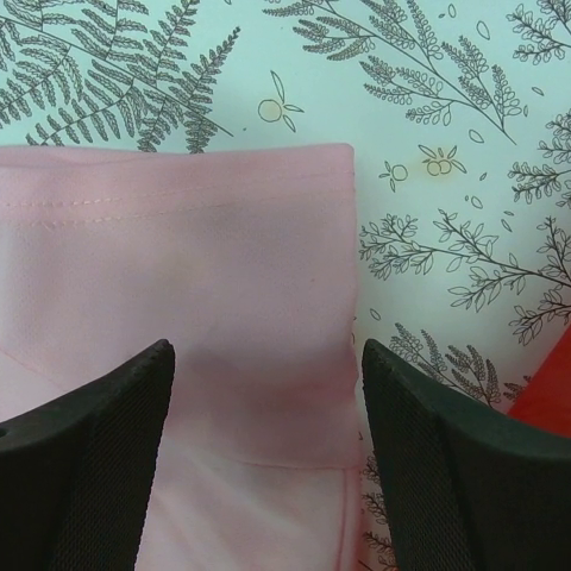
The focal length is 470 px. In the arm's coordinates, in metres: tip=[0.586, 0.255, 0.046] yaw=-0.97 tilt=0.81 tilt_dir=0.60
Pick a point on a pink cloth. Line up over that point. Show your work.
Pink cloth: at (64, 258)
Going straight down, the gripper lands at: (266, 337)
Offset right in the image: about -0.075 m
Offset up in the image: about 0.028 m
Image right, in the arm's axes = (cos(yaw), sin(yaw)) = (cos(-0.97), sin(-0.97)) = (0.565, -0.825)
Image up, in the arm's axes = (-sin(yaw), cos(yaw)) = (0.825, 0.565)
Move = offset right * image right + offset up * image up = -0.075 * (0.565, -0.825) + 0.028 * (0.825, 0.565) = (-0.019, 0.078) m
New position = tip + move = (0.586, 0.255) + (-0.019, 0.078) = (0.567, 0.333) m
Length of the move = sqrt((-0.019)^2 + 0.078^2) = 0.080 m
Lined up before moving (within 0.02 m)? 0.080 >= 0.02, so no
